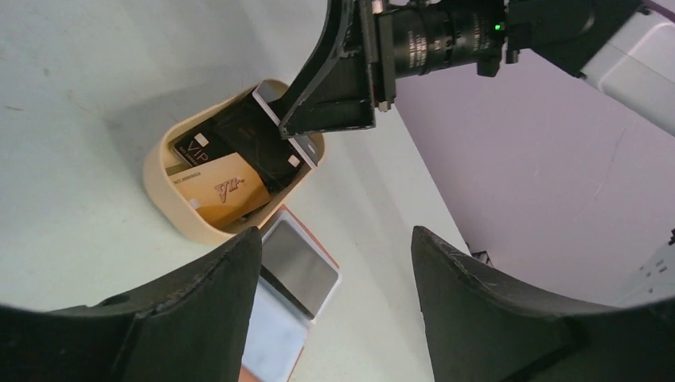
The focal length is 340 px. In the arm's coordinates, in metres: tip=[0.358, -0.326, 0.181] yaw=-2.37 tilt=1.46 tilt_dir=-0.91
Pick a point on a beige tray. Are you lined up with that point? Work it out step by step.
Beige tray: at (184, 210)
Where the gripper would land if it went straight down: (170, 298)
Offset right in the image ≈ -0.020 m (measured parallel to the ground, though from here the point appears right of the landing spot)
Offset up in the image ≈ 0.053 m
Image right, in the arm's axes = (cos(yaw), sin(yaw)) = (cos(-2.37), sin(-2.37)) = (-0.717, -0.697)
Image up, in the arm's axes = (-sin(yaw), cos(yaw)) = (0.697, -0.717)
Move = offset right × image right + offset up × image up = -0.020 × (-0.717, -0.697) + 0.053 × (0.697, -0.717) = (0.051, -0.024) m
Target = tip + move = (0.358, -0.326) + (0.051, -0.024) = (0.409, -0.350) m
Distance to move = √(0.051² + (-0.024)²) = 0.056 m
Lined up (within 0.02 m)? 0.056 ≥ 0.02, so no
